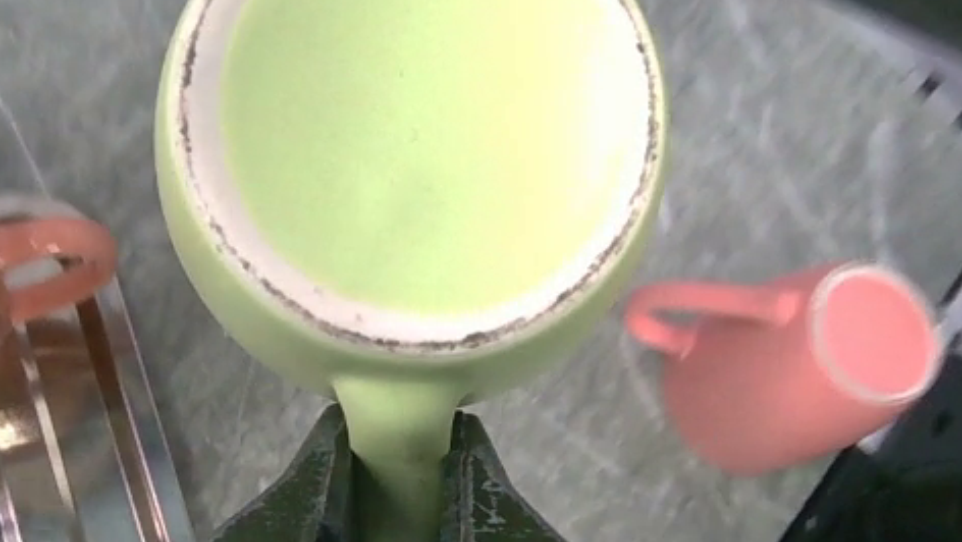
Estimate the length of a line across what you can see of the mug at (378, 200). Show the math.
Real size ≈ 5.6 cm
Edges: (164, 70), (590, 330)
Size in pixels = √((590 − 164)² + (330 − 70)²) = 499 px
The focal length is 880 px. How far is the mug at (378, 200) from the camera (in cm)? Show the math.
Depth = focal length × real size ÷ size in pixels = 880 × 5.6 ÷ 499 = 9.9 cm
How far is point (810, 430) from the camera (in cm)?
35.5
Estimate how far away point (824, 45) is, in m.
0.514
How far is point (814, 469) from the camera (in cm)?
43.1
